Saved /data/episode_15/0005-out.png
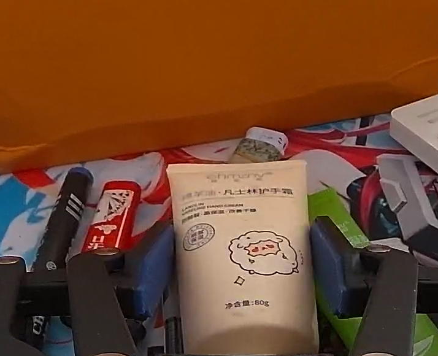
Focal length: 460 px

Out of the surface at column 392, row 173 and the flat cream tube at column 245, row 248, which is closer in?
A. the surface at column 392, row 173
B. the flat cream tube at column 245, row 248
B
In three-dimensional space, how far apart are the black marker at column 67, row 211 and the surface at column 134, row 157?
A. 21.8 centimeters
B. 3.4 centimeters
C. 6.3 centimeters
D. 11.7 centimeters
C
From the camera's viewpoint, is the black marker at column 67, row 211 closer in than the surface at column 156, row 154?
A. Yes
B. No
A
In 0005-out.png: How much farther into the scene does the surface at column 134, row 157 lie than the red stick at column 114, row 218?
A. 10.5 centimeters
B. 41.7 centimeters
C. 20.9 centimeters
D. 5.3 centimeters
D
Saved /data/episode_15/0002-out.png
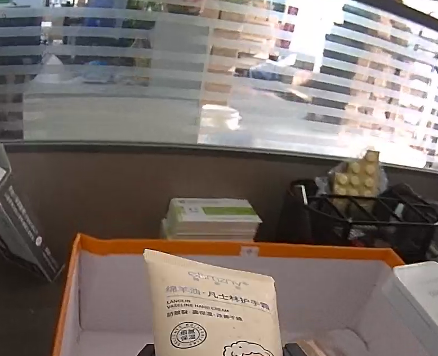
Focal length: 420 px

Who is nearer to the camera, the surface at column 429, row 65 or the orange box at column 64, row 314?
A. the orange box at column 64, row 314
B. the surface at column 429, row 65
A
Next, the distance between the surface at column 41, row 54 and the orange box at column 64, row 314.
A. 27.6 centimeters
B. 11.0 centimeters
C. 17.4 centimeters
A
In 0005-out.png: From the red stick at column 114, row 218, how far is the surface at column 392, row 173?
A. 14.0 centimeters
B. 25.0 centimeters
A
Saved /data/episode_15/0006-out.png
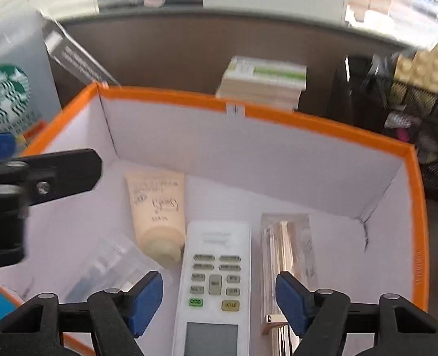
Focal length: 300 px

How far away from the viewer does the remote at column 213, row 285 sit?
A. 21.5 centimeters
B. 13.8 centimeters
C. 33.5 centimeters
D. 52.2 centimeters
A
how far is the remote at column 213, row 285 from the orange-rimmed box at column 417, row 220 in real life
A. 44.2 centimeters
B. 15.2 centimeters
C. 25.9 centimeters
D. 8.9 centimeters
B
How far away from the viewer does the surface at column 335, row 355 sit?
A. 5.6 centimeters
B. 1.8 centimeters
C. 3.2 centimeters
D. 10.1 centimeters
A
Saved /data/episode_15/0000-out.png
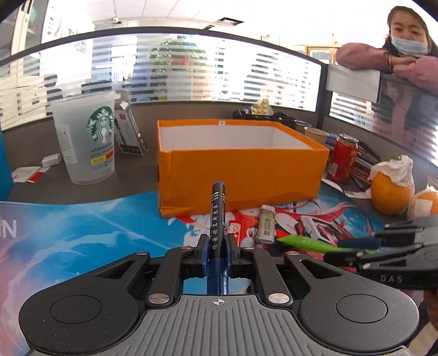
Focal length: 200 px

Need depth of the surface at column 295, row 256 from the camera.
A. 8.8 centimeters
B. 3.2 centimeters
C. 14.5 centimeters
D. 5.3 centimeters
A
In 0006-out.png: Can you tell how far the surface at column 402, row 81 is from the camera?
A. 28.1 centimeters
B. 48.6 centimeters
A
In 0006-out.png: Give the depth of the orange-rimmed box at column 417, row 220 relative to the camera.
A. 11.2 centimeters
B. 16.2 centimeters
B
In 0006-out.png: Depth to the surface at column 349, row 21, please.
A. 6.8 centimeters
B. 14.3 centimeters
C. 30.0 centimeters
C
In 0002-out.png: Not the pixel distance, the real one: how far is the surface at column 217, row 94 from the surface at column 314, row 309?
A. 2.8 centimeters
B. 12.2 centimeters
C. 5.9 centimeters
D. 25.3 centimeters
D
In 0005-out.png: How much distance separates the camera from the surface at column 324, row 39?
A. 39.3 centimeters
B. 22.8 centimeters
B
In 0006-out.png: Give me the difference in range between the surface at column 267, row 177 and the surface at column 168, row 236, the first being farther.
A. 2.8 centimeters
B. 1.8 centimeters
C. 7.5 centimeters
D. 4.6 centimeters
D
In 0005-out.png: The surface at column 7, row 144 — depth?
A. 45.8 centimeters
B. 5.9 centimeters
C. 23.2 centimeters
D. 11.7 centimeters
C
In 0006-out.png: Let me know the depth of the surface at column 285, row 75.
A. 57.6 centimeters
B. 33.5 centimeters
B
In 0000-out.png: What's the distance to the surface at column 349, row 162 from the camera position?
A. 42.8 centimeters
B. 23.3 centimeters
A
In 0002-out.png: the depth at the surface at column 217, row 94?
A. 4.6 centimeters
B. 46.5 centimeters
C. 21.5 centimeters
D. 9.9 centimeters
B
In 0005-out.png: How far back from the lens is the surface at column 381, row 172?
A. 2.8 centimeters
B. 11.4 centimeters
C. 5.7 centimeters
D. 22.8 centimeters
D
